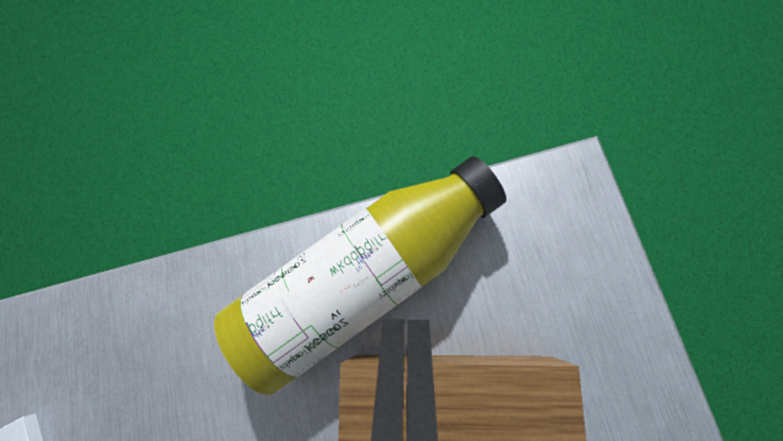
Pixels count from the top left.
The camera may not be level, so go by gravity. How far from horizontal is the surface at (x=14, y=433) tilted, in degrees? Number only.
0
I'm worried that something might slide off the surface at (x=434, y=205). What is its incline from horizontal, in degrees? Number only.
22
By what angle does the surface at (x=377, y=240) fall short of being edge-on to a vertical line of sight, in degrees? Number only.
84
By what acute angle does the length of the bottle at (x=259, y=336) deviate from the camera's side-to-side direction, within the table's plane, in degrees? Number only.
35
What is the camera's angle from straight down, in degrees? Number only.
14
